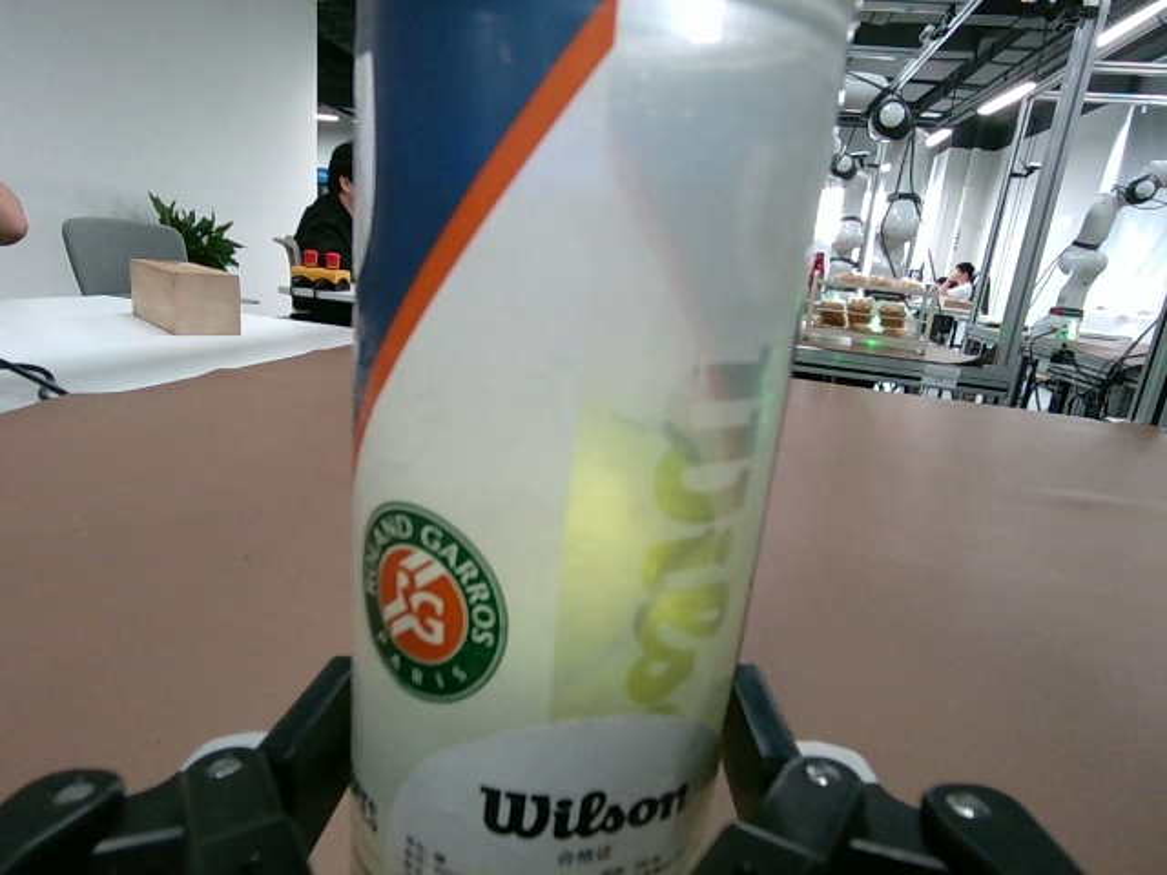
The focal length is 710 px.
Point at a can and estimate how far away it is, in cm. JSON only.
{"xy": [589, 174], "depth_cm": 8.3}
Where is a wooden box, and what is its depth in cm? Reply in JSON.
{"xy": [179, 296], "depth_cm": 103.9}
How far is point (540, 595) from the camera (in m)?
0.10
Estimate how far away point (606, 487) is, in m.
0.10
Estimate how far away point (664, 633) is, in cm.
10.6
